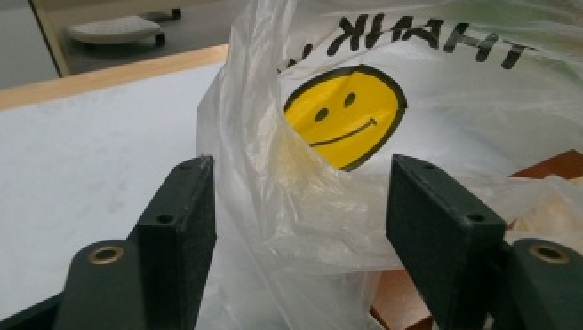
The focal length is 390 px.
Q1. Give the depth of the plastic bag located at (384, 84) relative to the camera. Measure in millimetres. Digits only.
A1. 266

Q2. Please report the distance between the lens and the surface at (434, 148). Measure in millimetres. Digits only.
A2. 300

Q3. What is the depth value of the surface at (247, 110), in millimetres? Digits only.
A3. 155

